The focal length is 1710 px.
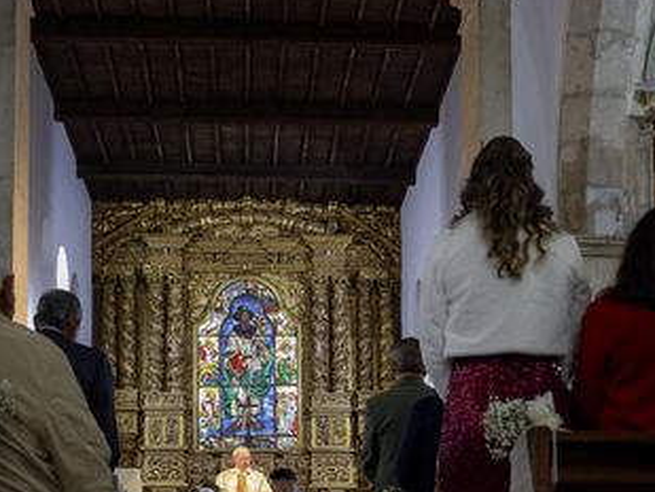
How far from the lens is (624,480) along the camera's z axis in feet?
12.5

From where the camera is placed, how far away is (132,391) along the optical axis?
22.9 metres

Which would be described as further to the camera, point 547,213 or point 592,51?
point 592,51

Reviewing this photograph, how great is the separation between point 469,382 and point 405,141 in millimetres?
15982

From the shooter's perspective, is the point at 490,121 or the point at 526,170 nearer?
the point at 526,170

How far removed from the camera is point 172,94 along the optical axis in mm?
18515

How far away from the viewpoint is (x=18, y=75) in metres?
10.8

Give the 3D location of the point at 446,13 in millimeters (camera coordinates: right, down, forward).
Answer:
(1086, -2116, 15699)

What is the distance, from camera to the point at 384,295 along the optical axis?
2323 centimetres

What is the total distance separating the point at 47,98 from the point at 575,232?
826 cm

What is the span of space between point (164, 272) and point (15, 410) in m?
19.3

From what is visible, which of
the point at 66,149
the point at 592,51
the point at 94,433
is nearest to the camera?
the point at 94,433

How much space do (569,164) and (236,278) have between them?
13.1 m

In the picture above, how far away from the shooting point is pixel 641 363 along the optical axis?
173 inches

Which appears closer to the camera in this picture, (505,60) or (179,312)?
(505,60)

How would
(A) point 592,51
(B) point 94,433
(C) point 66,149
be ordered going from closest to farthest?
(B) point 94,433, (A) point 592,51, (C) point 66,149

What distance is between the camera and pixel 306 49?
1672 centimetres

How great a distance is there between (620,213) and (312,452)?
40.4ft

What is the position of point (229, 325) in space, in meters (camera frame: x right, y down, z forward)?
(-1.34, 1.09, 23.54)

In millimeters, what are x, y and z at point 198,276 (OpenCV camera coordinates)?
(-1757, 423, 23421)

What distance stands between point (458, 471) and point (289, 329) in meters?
19.0

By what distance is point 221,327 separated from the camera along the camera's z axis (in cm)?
2353

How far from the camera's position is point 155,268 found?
23.3 m
